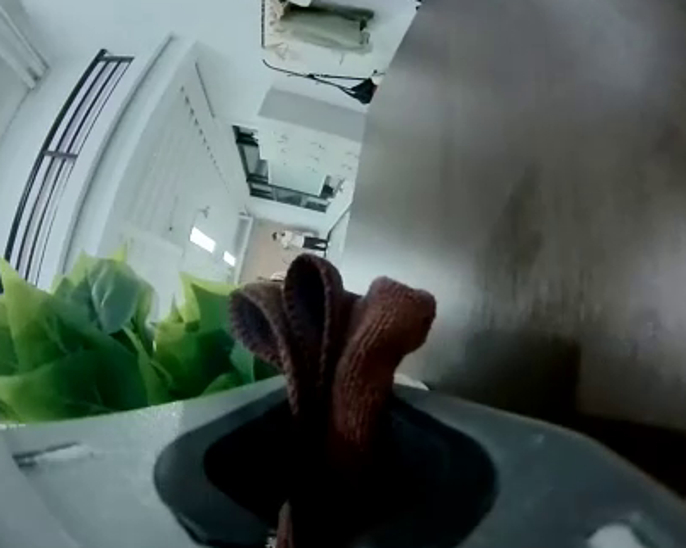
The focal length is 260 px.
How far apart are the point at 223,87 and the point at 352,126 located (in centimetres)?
149.1

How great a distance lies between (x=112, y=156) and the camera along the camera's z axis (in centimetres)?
143.4

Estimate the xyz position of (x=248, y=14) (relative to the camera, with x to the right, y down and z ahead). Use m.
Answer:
(-0.730, -2.012, 1.349)

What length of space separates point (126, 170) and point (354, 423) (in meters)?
2.320

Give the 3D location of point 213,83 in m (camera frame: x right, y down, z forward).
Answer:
(-1.392, -2.012, 2.124)

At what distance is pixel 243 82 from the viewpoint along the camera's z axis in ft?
6.930

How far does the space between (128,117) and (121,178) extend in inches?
21.22

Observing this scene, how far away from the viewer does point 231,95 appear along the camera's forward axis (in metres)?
2.318

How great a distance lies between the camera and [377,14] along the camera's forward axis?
1.294 m

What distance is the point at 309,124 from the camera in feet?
7.553

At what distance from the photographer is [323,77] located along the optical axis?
186.0 centimetres

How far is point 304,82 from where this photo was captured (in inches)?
81.95

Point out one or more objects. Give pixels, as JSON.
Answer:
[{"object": "brown cloth", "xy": [331, 323]}]

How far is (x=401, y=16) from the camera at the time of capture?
4.222ft

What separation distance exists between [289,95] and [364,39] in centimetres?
125.8
